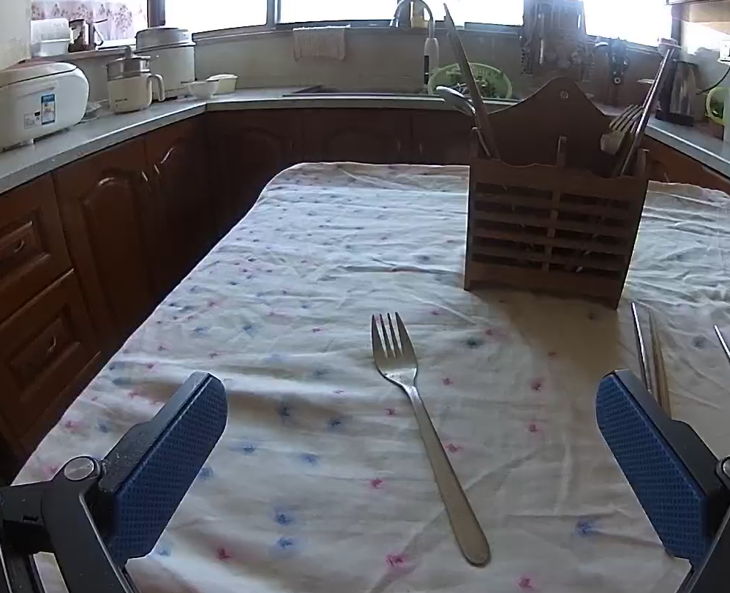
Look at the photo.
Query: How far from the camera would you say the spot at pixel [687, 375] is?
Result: 266mm
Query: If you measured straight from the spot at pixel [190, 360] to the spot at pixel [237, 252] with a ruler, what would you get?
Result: 175mm
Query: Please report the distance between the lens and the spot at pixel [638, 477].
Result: 80mm
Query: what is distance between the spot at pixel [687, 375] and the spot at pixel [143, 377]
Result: 385mm
